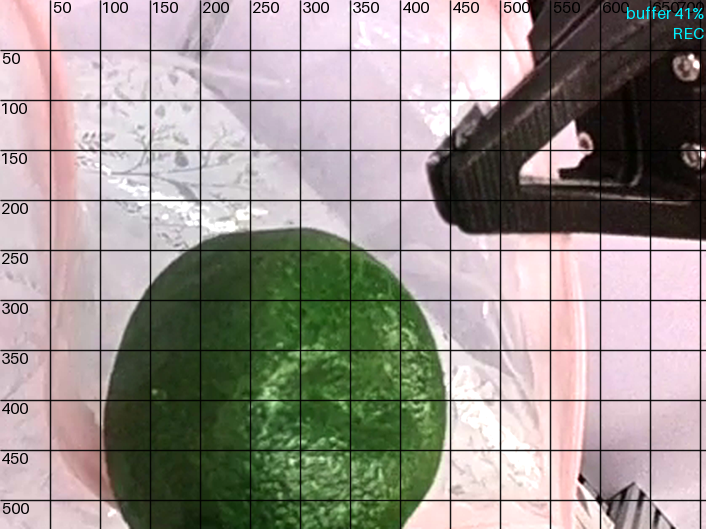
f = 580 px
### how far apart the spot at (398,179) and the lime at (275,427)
498 millimeters

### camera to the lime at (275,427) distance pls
80 millimeters

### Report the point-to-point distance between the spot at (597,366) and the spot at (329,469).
512 millimeters

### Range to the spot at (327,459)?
82 millimeters

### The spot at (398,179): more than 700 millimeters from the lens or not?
no

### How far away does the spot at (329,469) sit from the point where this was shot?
82 millimeters

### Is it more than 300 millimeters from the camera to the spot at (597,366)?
yes

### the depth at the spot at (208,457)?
78 millimeters

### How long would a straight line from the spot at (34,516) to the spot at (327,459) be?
213 millimeters

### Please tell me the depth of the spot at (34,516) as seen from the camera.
217 millimeters

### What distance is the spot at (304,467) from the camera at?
80 millimeters

